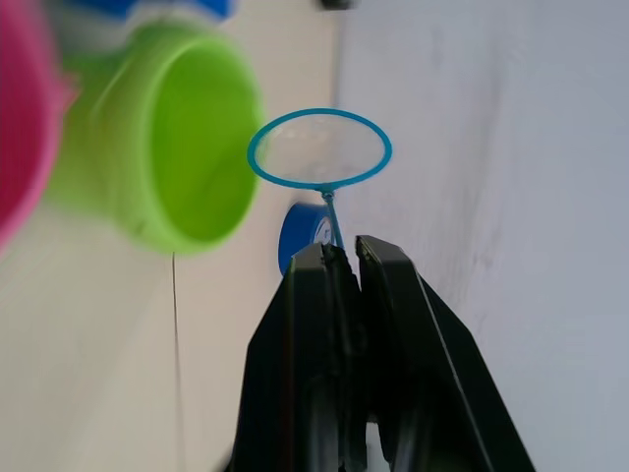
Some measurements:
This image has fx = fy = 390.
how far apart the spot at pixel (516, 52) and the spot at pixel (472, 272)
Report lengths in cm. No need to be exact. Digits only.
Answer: 35
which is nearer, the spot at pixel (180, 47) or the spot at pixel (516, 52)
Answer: spot at pixel (180, 47)
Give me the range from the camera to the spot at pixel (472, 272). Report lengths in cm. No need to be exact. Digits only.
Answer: 66
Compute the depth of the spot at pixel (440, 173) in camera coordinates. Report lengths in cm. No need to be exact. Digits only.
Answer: 64
